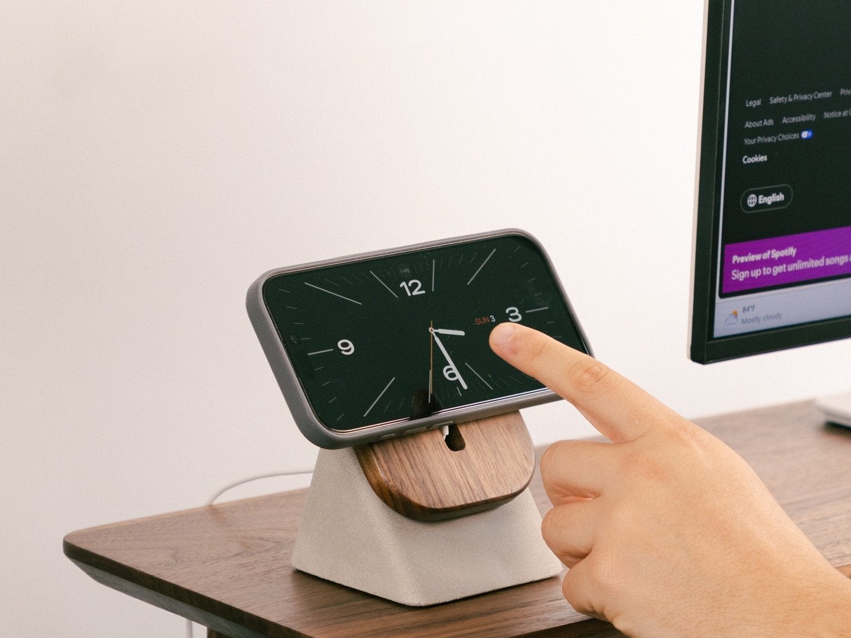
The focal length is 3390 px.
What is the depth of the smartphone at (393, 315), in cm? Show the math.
Edge pixels: (273, 369), (571, 308)
Actual span parallel to the image plane ≈ 13.0 cm
Span in pixels = sqrt((571 - 273)^2 + (369 - 308)^2) = 304 px
Distance from the camera = focal length * actual span / span in pixels = 3390 * 13.0 / 304 = 145.0 cm
